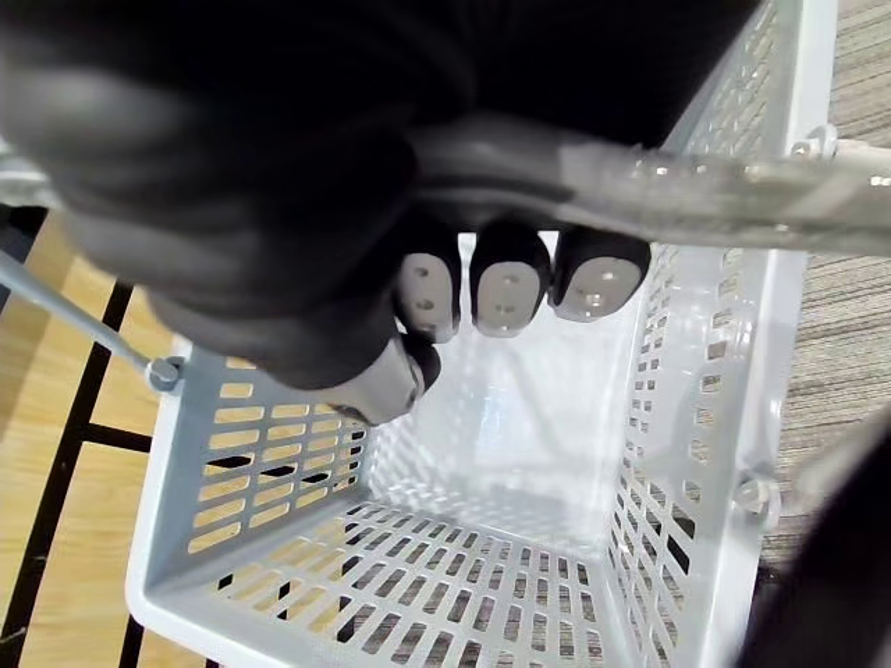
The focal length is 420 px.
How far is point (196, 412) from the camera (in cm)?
22.3
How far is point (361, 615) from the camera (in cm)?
22.5
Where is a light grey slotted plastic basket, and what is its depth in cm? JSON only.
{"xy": [546, 518], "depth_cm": 32.4}
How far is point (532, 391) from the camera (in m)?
0.337
